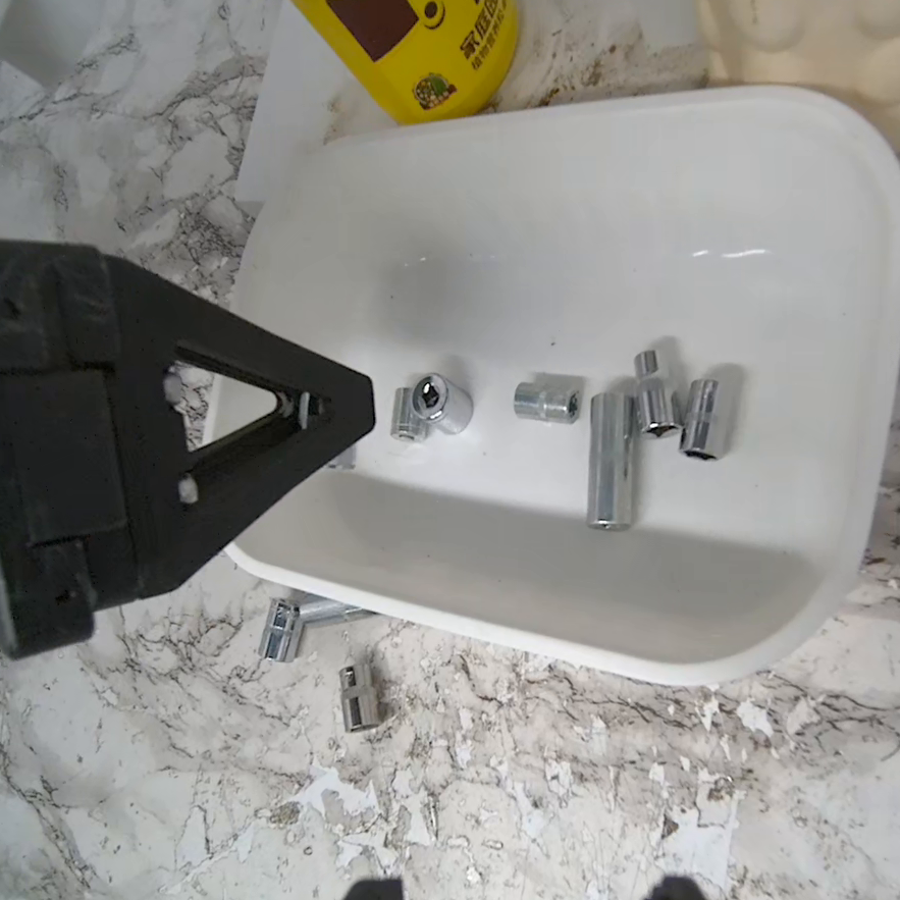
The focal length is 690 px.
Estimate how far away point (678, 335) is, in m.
0.26
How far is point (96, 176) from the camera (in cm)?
45.6
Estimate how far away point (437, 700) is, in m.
0.29
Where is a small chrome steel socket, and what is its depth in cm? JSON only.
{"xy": [611, 409], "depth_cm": 26.1}
